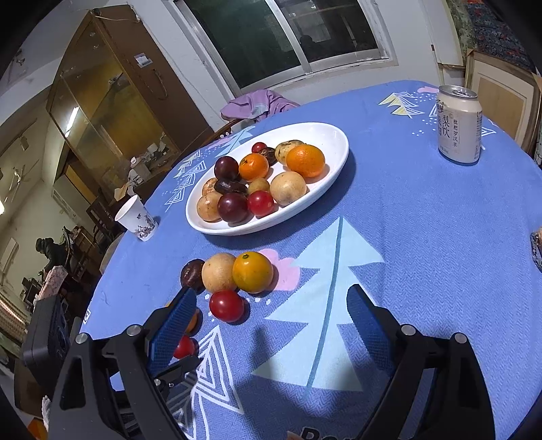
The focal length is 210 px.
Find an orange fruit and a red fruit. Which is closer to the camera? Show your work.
Orange fruit: at (305, 159), depth: about 23.0 cm
Red fruit: at (226, 306), depth: about 16.7 cm
Compare the depths: 16.7 < 23.0
Closer to the camera: red fruit
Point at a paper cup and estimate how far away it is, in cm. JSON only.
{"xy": [132, 216], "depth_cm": 34.7}
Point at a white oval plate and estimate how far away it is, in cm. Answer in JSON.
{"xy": [326, 136], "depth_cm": 29.0}
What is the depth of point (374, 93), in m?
0.386
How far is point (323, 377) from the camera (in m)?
0.118
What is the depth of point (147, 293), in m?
0.270
